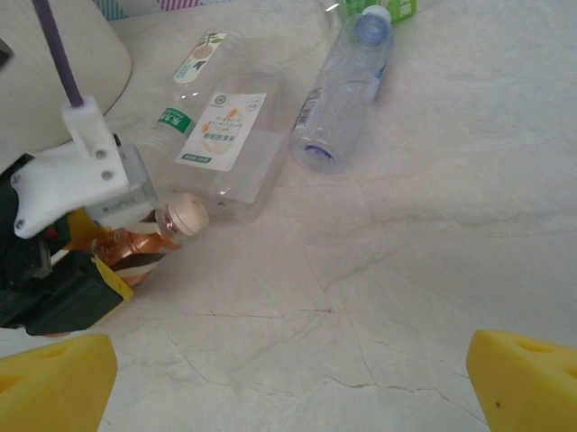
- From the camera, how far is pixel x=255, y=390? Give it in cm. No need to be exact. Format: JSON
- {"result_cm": 25}
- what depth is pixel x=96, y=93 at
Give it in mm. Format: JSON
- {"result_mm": 470}
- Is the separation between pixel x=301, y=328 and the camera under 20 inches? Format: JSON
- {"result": true}
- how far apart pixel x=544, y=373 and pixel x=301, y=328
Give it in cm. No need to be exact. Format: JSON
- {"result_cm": 21}
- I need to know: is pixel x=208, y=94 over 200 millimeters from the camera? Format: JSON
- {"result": true}
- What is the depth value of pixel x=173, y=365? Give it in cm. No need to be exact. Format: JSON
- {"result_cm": 28}
